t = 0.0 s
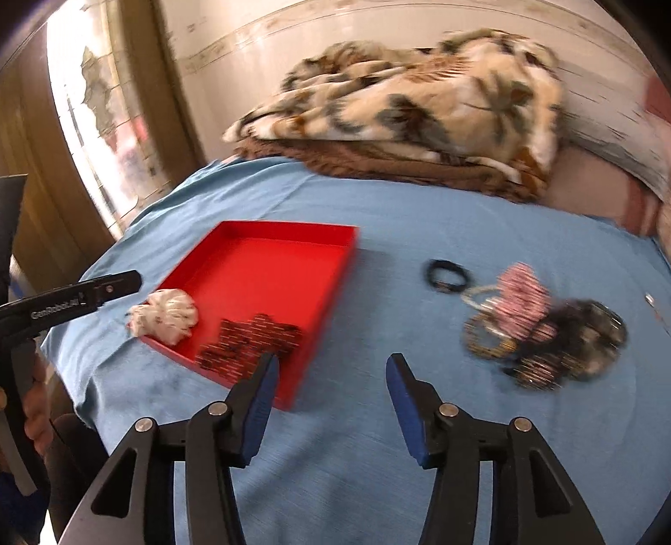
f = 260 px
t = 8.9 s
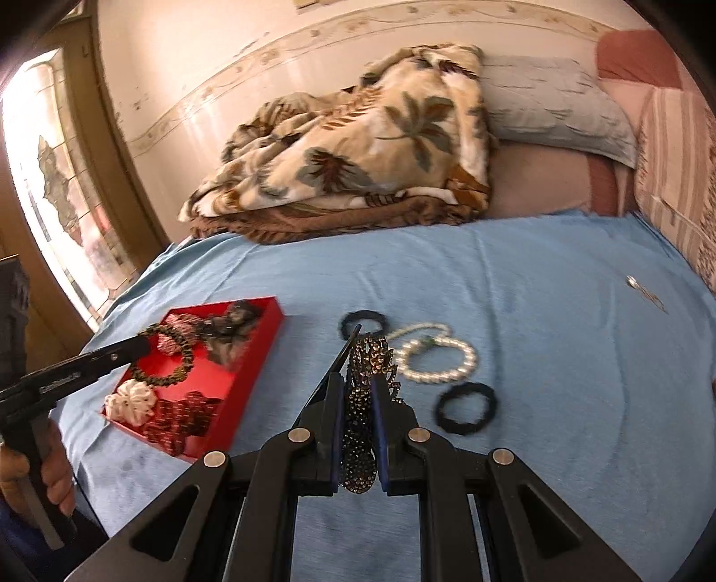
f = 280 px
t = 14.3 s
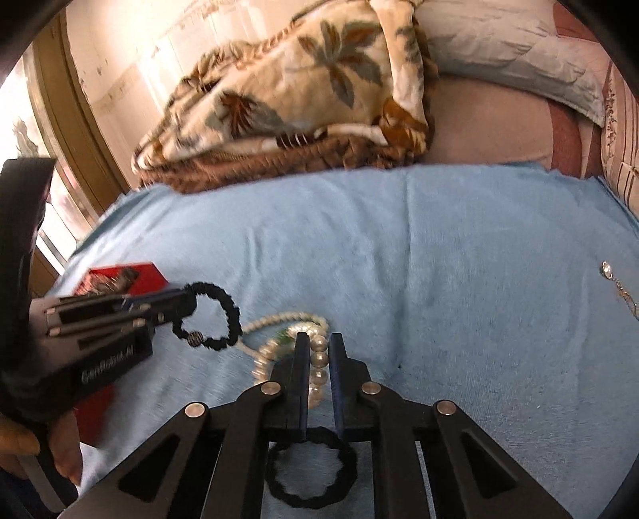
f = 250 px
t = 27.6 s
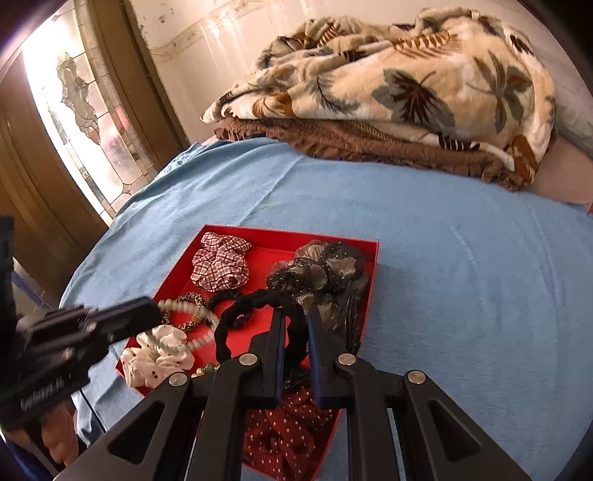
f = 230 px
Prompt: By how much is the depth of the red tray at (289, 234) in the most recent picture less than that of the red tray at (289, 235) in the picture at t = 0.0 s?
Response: 118 mm

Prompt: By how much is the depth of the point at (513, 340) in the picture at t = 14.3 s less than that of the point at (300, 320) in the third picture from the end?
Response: 239 mm

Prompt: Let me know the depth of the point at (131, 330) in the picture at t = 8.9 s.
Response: 472 mm

